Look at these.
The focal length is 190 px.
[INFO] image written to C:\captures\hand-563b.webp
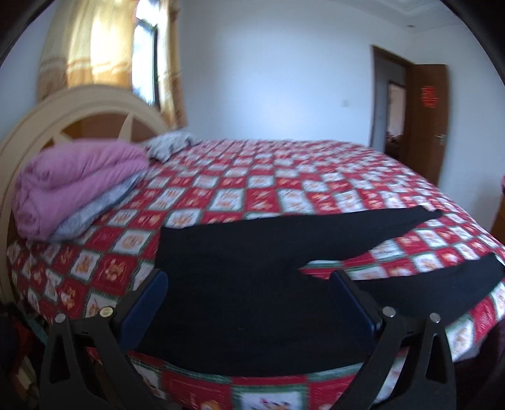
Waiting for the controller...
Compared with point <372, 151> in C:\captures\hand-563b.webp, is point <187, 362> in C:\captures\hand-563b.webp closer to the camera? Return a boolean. True
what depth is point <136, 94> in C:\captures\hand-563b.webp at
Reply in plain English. The image puts point <136, 94> in C:\captures\hand-563b.webp at a depth of 1.000 m.
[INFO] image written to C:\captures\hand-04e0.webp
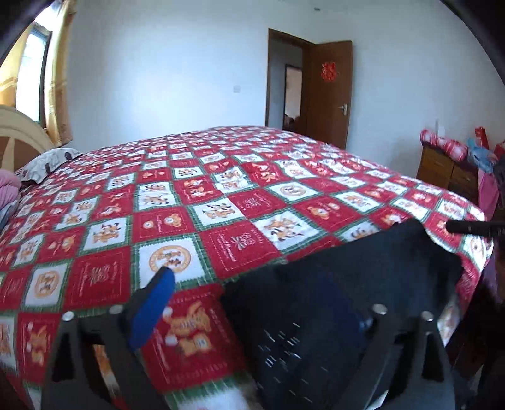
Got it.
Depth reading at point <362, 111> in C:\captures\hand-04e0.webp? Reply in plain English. Point <362, 111> in C:\captures\hand-04e0.webp is at a depth of 1.879 m.
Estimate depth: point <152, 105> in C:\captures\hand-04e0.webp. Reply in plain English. The distance from the camera to point <152, 105> in C:\captures\hand-04e0.webp is 1.717 m.
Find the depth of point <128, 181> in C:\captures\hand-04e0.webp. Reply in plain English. The z-distance from the camera to point <128, 181> in C:\captures\hand-04e0.webp is 0.432 m.
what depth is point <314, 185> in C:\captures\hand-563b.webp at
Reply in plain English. The distance between the lens and point <314, 185> in C:\captures\hand-563b.webp is 0.648 m.
